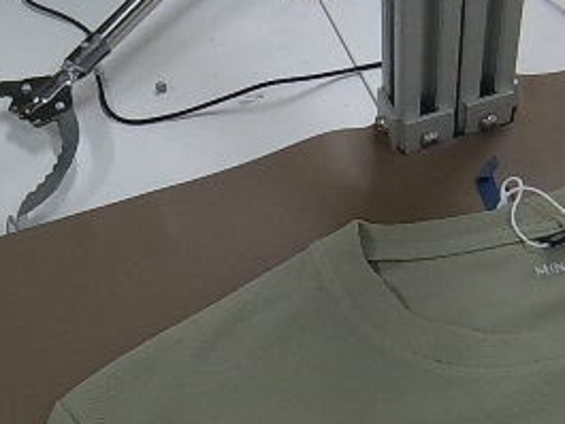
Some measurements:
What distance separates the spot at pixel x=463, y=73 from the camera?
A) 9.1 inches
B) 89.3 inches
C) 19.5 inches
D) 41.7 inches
C
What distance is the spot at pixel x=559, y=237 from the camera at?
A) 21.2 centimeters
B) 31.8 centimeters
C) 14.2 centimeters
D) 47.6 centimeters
D
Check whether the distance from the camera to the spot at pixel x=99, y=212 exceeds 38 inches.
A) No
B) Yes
A
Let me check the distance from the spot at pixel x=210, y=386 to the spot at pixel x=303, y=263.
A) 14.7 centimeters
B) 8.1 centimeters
B
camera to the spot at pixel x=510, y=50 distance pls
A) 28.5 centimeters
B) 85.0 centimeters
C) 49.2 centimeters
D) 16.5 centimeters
C
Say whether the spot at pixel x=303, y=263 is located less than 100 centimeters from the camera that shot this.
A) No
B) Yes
B
